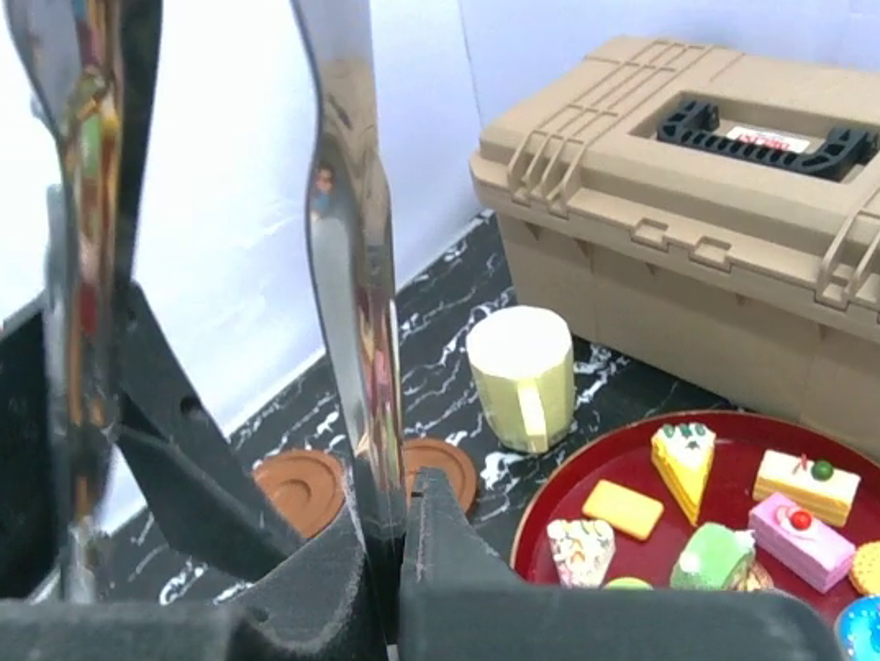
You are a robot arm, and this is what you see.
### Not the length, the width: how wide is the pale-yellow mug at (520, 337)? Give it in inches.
3.0 inches

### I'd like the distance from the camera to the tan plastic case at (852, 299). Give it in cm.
43.3 centimetres

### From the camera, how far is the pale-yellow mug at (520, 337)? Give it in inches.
22.6 inches

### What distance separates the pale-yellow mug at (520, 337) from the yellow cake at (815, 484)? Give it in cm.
24.3 centimetres

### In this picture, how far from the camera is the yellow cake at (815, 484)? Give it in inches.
20.1 inches

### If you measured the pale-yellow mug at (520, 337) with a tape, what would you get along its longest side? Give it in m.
0.122 metres

